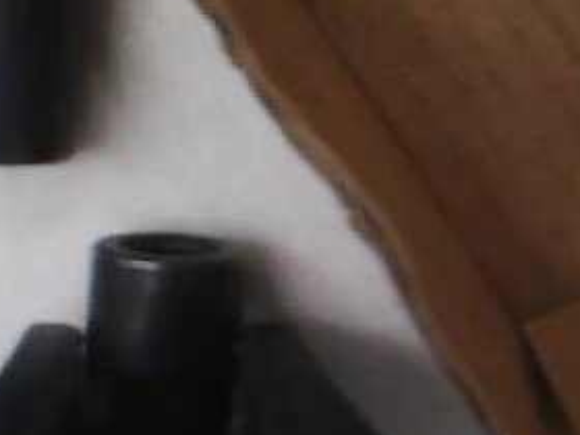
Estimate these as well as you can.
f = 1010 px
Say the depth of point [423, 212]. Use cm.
10.6 cm
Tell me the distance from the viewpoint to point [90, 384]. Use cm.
11.2 cm
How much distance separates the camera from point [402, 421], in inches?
4.9 in
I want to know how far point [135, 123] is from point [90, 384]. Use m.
0.032 m
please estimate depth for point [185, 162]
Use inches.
4.9 in
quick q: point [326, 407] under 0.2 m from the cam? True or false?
true
